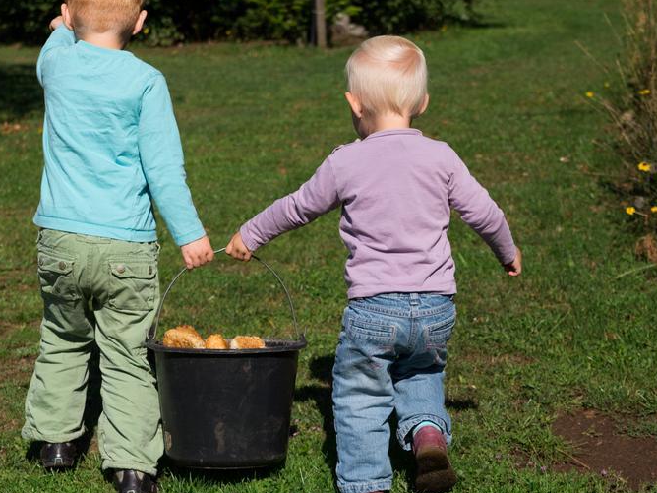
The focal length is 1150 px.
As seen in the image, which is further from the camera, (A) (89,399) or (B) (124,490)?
(A) (89,399)

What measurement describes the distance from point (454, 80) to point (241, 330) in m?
9.17

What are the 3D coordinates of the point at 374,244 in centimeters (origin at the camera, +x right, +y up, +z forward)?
(15, 1, 376)

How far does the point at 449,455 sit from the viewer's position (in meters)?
4.27

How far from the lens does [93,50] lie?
3.82 metres

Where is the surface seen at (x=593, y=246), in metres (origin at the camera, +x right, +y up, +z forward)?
(1.58, 0.00, 6.83)

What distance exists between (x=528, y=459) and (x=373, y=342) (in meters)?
0.93

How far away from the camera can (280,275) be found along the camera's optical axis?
21.2 ft

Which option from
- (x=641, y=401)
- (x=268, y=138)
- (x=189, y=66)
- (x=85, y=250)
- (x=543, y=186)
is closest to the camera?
(x=85, y=250)

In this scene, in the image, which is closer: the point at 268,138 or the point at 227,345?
the point at 227,345

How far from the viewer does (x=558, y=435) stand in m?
4.45

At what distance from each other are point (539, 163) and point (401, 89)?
18.6 feet

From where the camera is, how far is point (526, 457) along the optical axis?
430 centimetres

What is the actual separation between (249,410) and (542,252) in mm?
3395

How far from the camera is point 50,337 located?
159 inches

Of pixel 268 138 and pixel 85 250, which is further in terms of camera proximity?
pixel 268 138

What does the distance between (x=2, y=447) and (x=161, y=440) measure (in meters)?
0.72

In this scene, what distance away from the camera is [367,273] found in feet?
12.3

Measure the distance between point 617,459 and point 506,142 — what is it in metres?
6.14

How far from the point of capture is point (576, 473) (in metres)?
4.13

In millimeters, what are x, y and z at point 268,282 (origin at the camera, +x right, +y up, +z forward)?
(-333, -200, 6329)

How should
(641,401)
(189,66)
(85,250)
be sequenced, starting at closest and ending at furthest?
1. (85,250)
2. (641,401)
3. (189,66)

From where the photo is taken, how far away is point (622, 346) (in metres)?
5.24
